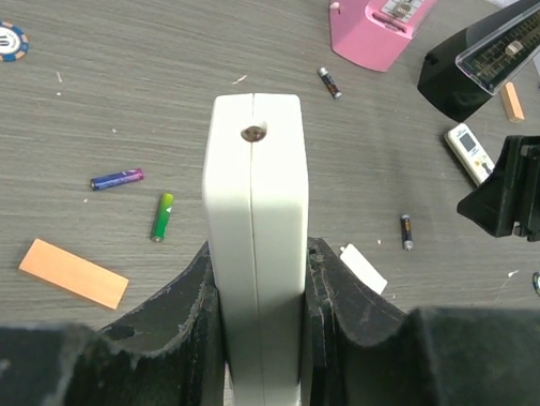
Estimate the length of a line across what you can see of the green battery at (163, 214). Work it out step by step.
Real size ≈ 4.5 cm
Endpoints: (156, 241), (169, 193)
Size in the image = sqrt((169 - 156)^2 + (241 - 193)^2) = 50 px
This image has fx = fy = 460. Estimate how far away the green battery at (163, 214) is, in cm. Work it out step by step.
Depth = focal length * real size / size in the image = 460 * 4.5 / 50 = 41.4 cm
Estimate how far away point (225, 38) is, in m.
0.53
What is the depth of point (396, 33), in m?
0.59
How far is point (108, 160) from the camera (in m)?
0.41
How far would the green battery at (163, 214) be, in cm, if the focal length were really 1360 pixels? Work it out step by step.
Depth = focal length * real size / size in the image = 1360 * 4.5 / 50 = 122.4 cm
